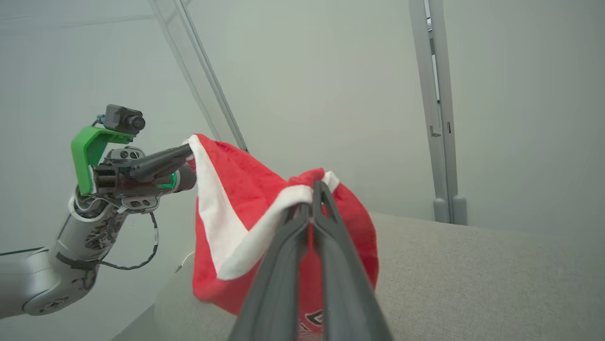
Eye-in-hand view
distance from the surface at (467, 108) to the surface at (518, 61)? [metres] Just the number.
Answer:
0.105
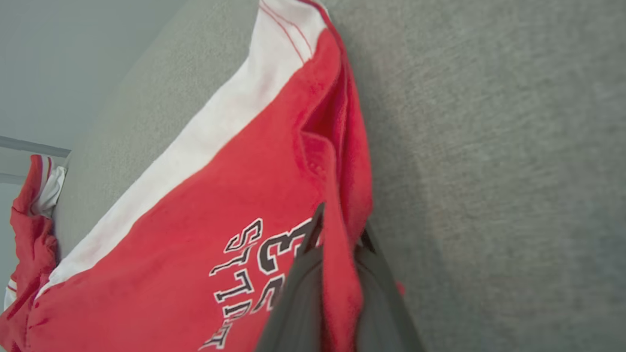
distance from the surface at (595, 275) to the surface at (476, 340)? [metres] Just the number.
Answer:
0.033
